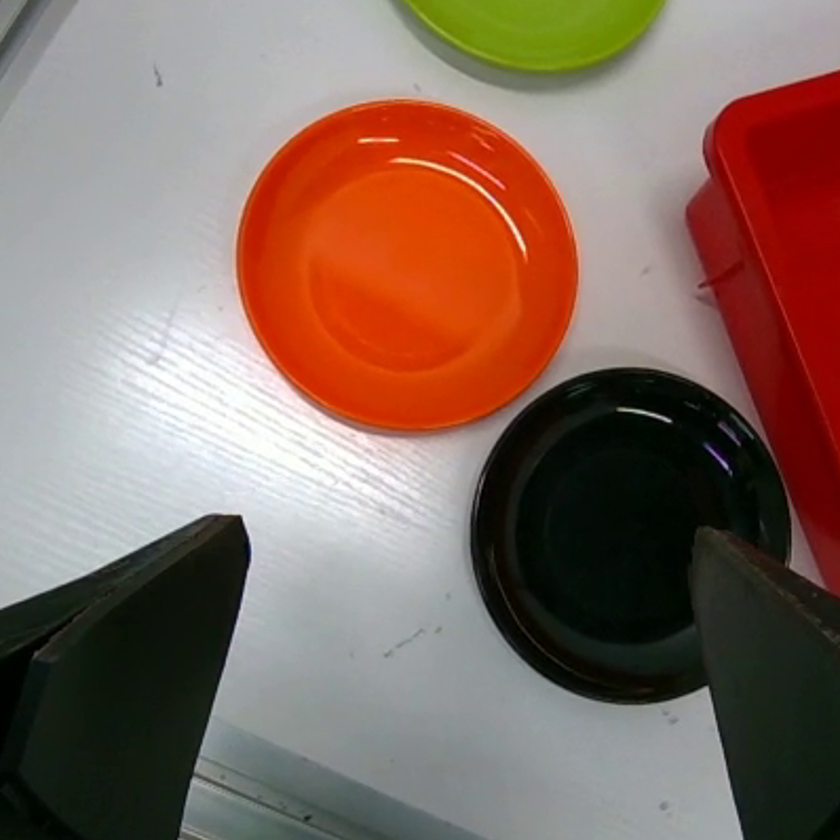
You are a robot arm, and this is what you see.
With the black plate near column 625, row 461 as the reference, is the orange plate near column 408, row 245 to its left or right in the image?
Left

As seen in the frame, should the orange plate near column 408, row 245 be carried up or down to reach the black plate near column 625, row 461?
Down

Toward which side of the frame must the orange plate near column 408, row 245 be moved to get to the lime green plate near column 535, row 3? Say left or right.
Right

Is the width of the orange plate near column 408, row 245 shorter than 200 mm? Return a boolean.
True

